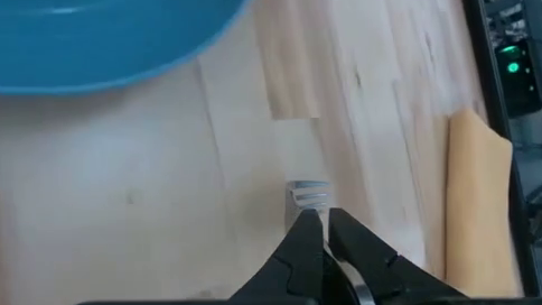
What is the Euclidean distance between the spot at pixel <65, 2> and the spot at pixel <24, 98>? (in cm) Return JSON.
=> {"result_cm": 4}
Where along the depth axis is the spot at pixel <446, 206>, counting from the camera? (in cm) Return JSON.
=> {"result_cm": 36}
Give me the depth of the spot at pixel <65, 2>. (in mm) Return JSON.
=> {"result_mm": 157}
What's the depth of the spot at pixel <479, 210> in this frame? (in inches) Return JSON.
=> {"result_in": 14}
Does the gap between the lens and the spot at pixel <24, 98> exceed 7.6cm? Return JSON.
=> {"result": true}
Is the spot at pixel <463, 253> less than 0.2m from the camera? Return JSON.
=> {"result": false}
